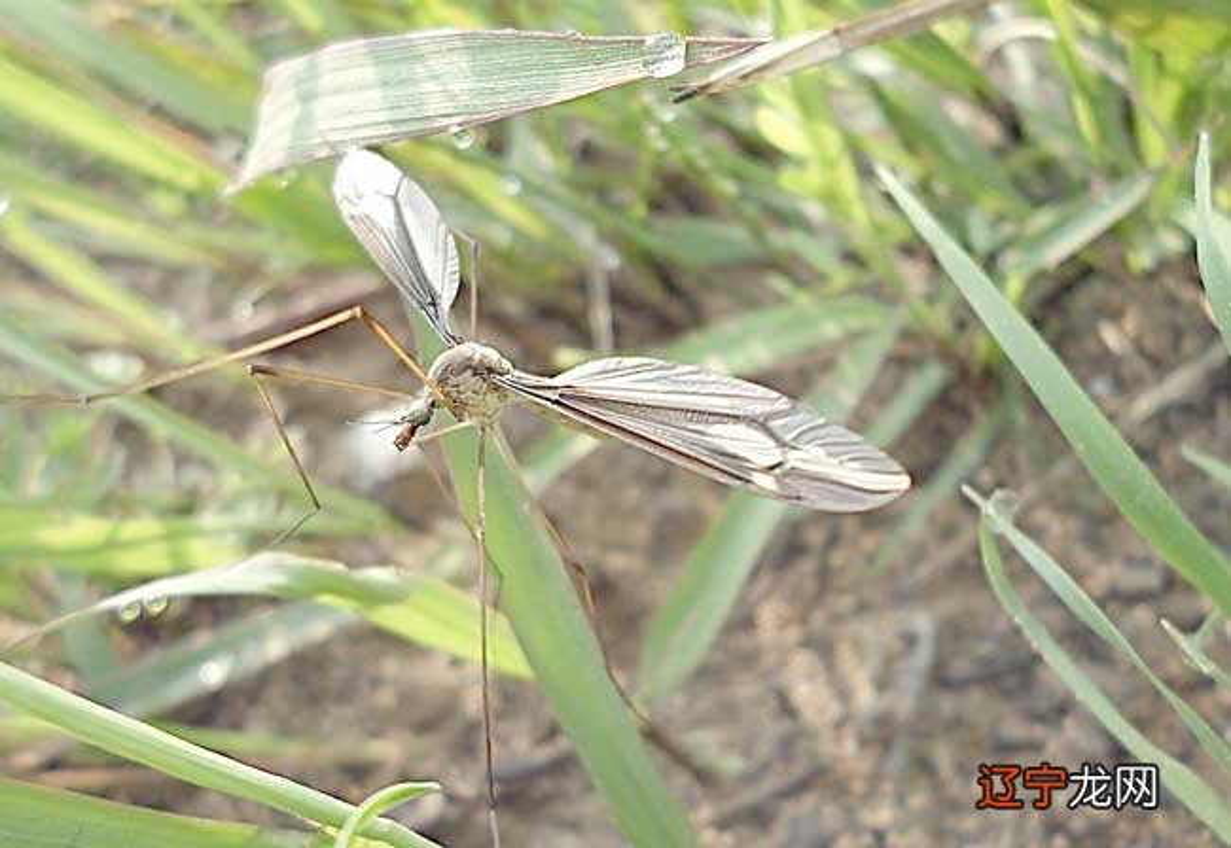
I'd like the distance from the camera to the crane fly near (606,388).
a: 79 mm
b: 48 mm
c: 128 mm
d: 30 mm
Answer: c
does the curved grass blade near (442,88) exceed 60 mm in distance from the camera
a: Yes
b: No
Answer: a
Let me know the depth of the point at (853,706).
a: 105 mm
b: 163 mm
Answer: b
